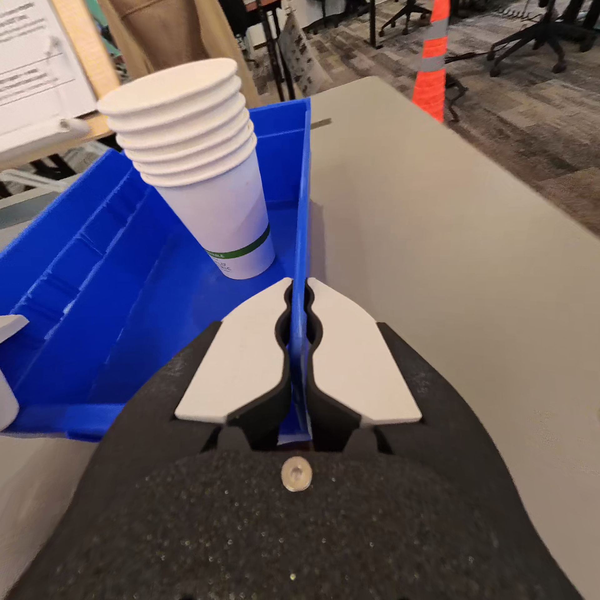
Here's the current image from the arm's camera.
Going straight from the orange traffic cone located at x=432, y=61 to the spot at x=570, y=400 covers 172 centimetres.
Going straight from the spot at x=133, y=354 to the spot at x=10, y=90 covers 38 centimetres.
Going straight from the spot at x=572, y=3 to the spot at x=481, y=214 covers 336 centimetres.
